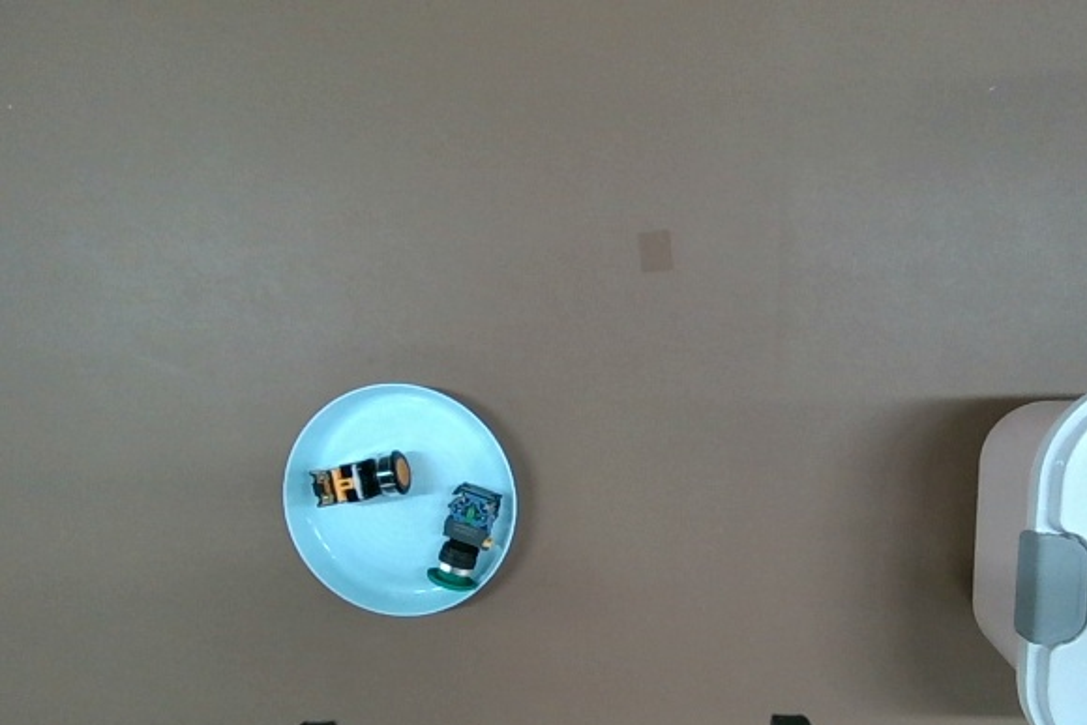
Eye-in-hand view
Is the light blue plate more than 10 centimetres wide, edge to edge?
Yes.
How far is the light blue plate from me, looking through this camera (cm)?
58.5 centimetres.
